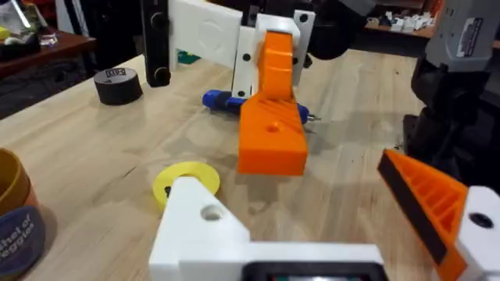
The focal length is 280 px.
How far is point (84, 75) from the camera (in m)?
2.973
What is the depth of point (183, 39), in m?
0.318
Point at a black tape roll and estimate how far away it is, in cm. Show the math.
Location: (117, 80)
Opposite edges: (98, 92), (138, 80)
Apparent size = √((138 - 98)² + (92 - 80)²) = 42 px
Real size ≈ 8.2 cm
Depth = focal length · real size / apparent size = 280 · 8.2 / 42 = 54.7 cm
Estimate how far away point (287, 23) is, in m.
0.226
